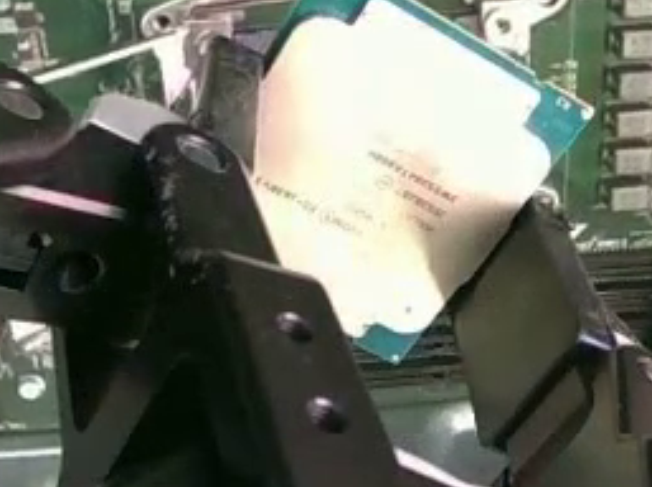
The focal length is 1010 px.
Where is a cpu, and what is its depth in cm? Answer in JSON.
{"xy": [394, 168], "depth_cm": 14.3}
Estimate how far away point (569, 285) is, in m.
0.133
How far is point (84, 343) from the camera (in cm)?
10.9
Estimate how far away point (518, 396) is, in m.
0.131
